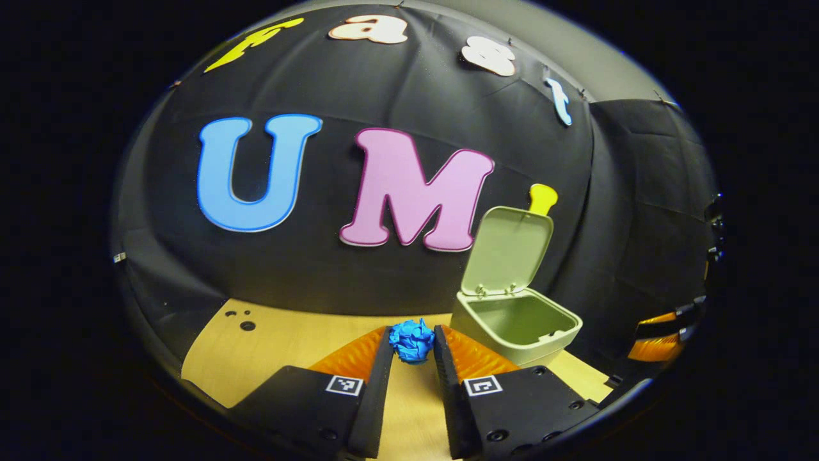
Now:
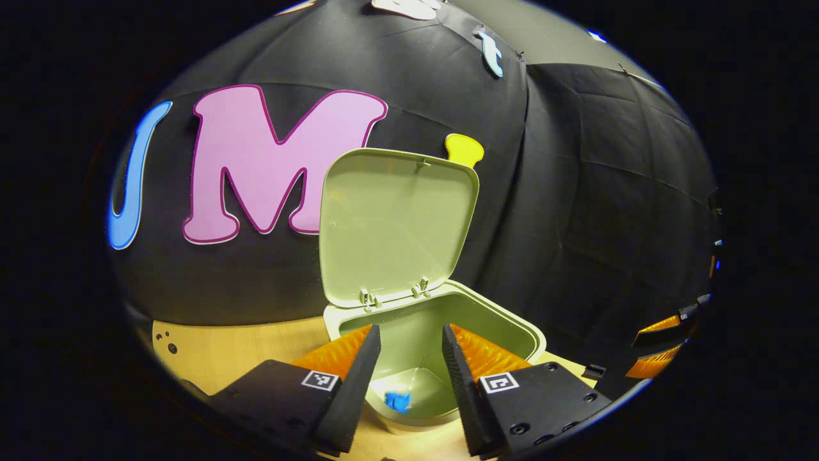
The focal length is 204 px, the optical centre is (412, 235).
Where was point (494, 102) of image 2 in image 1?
[566, 150]
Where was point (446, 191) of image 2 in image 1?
[534, 231]
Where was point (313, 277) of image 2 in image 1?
[427, 280]
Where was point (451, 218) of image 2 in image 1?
[534, 247]
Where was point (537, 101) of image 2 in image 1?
[600, 143]
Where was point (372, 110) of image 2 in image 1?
[485, 166]
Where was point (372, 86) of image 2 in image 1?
[482, 144]
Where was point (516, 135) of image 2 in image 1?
[583, 179]
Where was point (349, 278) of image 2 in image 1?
[477, 276]
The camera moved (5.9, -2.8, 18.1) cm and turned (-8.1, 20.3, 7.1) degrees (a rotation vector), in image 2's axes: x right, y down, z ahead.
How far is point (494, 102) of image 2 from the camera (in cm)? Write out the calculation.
Same point in image 1: (566, 150)
Lens distortion: too large to triangulate
Depth by eye ≈ 50.3 cm
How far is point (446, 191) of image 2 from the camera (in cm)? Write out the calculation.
Same point in image 1: (534, 231)
Lens distortion: too large to triangulate
Depth by eye ≈ 24.0 cm
